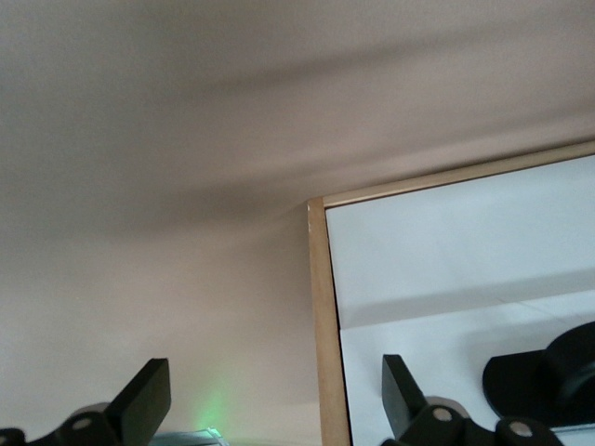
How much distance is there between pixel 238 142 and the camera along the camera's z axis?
0.772ft

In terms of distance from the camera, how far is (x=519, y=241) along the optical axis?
199 mm

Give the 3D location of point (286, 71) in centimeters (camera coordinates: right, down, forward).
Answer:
(-0.8, -9.0, 20.7)

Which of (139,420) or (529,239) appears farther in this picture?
(529,239)

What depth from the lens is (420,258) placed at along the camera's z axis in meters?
0.206

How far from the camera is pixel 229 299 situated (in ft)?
1.116

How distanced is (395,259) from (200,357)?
0.944 ft

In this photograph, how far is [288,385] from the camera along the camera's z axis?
17.81 inches

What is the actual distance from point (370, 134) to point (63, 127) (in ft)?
0.639

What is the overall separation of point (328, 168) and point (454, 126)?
0.282 feet

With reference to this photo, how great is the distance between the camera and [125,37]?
193 mm

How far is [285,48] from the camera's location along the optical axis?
0.655 feet

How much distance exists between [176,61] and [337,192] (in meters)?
0.134

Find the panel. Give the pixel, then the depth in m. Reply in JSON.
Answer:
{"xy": [447, 268], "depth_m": 0.196}

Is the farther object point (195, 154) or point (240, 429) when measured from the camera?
point (240, 429)

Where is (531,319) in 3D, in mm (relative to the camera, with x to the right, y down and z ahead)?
(105, 42, 163)

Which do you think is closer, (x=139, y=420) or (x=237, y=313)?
(x=139, y=420)

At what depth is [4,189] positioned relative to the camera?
0.826 feet
